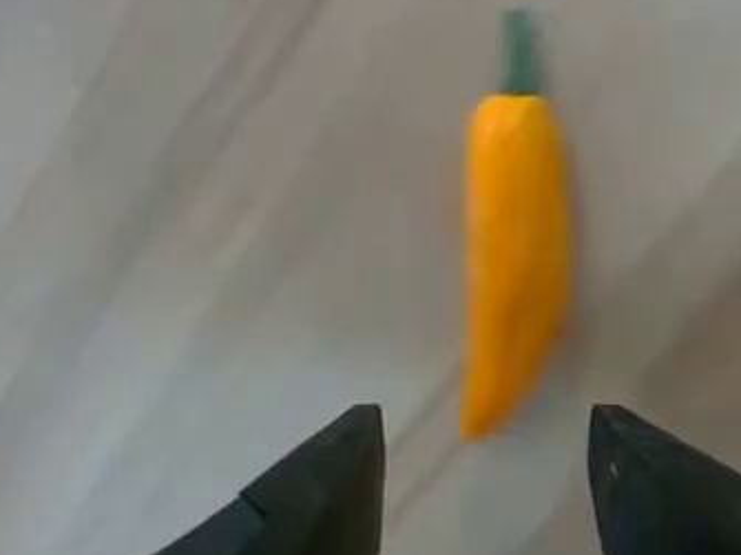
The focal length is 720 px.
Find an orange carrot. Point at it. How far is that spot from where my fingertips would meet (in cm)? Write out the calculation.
Where the fingertips would meet: at (495, 443), depth ~ 11.0 cm
Orange carrot: at (516, 246), depth ~ 10.8 cm
Forward = object depth - fingertip depth = 10.8 - 11.0 = -0.2 cm
Right of the fingertips ~ 0.3 cm
Down from the fingertips ~ -3.0 cm
Straight-line distance = sqrt(forward**2 + right**2 + down**2) = sqrt((-0.2)**2 + 0.3**2 + (-3.0)**2) = 3.0 cm
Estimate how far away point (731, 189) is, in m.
0.115
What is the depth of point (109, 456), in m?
0.134
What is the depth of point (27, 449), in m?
0.135
